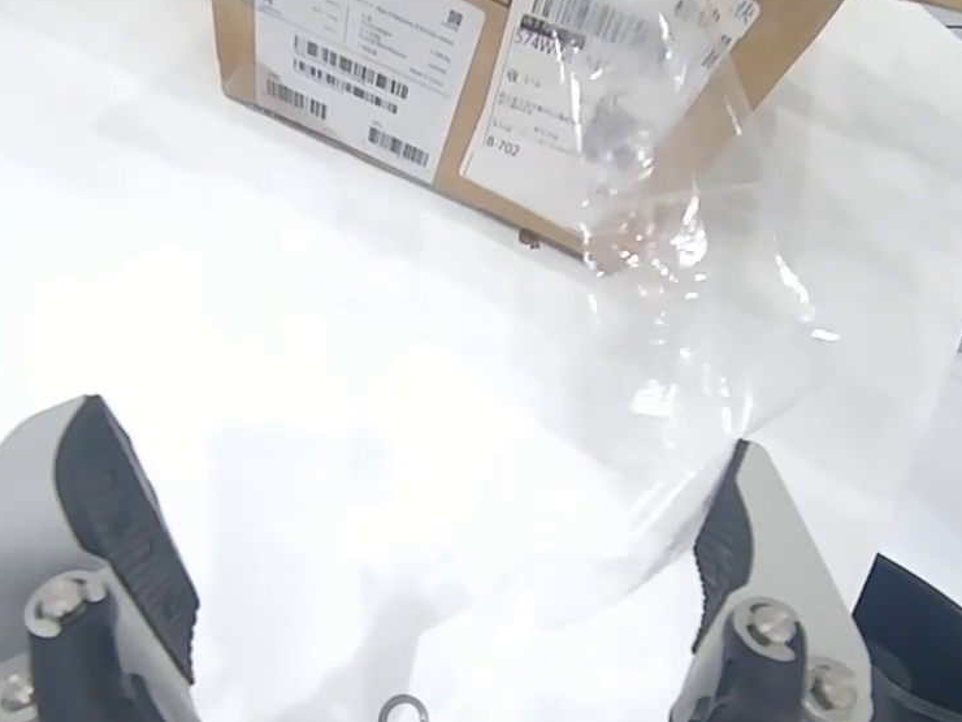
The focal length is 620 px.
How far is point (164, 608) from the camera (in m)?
0.098
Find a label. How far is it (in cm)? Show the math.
Pixel: (365, 52)
Opposite edges: (255, 5), (458, 97)
Span in pixels = √((458 − 255)² + (97 − 5)²) = 223 px
Physical span ≈ 10.3 cm
Depth = focal length × physical span ÷ span in pixels = 620 × 10.3 ÷ 223 = 28.6 cm
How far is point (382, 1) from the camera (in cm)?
25.7
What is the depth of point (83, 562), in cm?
8.3
